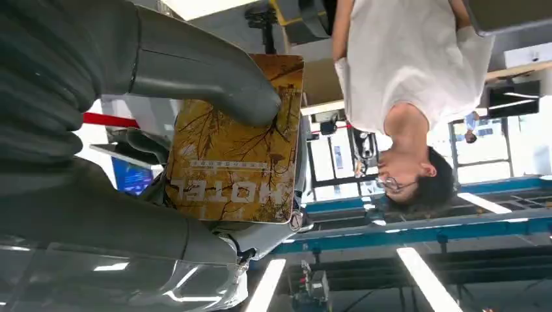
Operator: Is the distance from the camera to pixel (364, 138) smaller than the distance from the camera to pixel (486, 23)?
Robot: no
